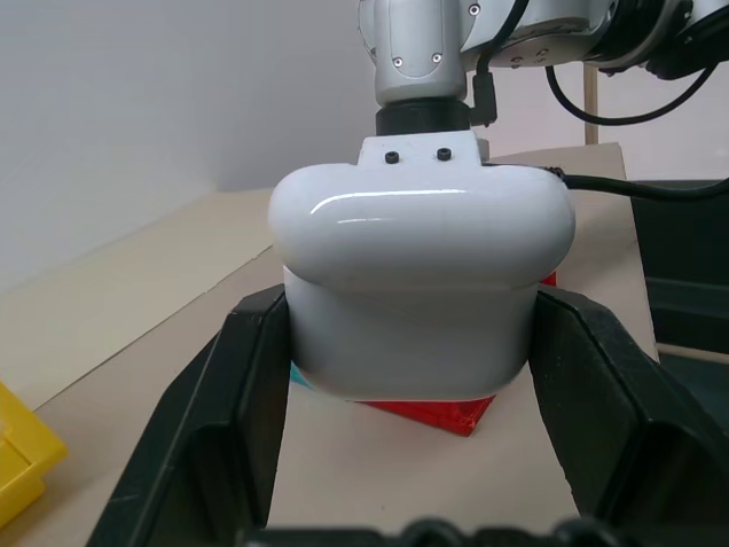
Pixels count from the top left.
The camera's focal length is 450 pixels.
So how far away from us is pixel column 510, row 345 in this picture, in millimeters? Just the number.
87
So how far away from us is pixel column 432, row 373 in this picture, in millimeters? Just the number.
91
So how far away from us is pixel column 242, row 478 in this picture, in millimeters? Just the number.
65
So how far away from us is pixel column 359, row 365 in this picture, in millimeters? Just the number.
90
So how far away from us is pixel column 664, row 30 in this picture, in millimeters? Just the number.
259
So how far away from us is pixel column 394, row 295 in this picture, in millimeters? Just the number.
83
